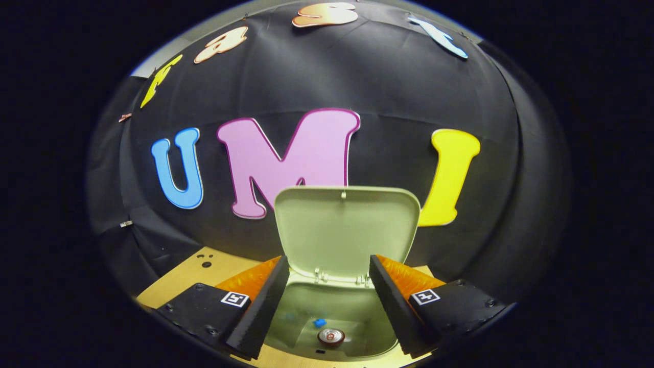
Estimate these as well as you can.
The vector from point 315,66 to the raised lid at 347,230 has a length of 0.362 m.
The vector from point 245,119 to point 353,269 has a length of 0.403 m.
The vector from point 451,186 to point 214,111 has a length of 0.647 m.
The vector from point 392,238 to point 204,155 has a length of 0.495 m.
From where the picture was taken, the raised lid at 347,230 is about 0.205 m away.
